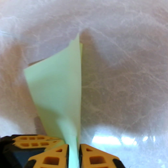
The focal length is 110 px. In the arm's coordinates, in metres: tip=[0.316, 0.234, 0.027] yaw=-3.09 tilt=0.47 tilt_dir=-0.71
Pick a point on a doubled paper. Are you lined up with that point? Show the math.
Doubled paper: pixel (56, 91)
Spot straight below the gripper: (84, 129)
Error right in the image ~ -0.038 m
Error up in the image ~ 0.040 m
Image right, in the arm's axes = (cos(yaw), sin(yaw)) = (cos(-3.09), sin(-3.09)) = (-0.999, -0.052)
Image up, in the arm's axes = (-sin(yaw), cos(yaw)) = (0.052, -0.999)
Move = error right * image right + error up * image up = -0.038 * (-0.999, -0.052) + 0.040 * (0.052, -0.999) = (0.040, -0.038) m
Goal = tip + move = (0.316, 0.234) + (0.040, -0.038) = (0.356, 0.196) m
Length of the move = sqrt(0.040**2 + (-0.038)**2) = 0.055 m
Lined up (within 0.02 m)? 0.055 >= 0.02, so no
